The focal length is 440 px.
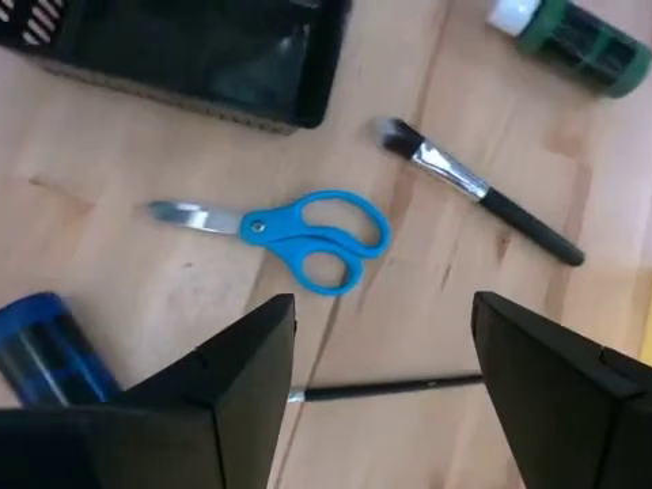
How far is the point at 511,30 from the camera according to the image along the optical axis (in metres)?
0.259

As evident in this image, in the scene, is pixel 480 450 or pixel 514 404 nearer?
pixel 514 404

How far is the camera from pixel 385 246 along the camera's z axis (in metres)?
0.241

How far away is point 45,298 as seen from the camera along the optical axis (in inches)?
7.86

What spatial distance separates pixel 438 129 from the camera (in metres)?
0.259

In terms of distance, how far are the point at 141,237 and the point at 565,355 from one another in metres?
0.209

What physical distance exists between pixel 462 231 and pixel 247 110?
136 mm

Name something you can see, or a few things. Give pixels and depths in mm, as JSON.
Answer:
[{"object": "blue scissors", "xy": [307, 238], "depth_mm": 238}, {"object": "thin paintbrush", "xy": [387, 389], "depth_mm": 233}]

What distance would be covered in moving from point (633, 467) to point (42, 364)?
8.25 inches

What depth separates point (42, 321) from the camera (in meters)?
0.195

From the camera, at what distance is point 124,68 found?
0.240 metres

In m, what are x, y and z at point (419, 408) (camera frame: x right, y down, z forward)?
(0.050, 0.088, 0.237)

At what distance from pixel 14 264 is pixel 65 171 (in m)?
0.051

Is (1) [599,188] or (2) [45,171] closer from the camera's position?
(2) [45,171]

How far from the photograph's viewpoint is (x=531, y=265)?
0.255 metres

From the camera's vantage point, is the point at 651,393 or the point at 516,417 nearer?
the point at 651,393

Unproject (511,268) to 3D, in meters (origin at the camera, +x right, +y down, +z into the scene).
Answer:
(0.109, 0.014, 0.254)

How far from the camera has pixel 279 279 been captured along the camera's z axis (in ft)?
0.777
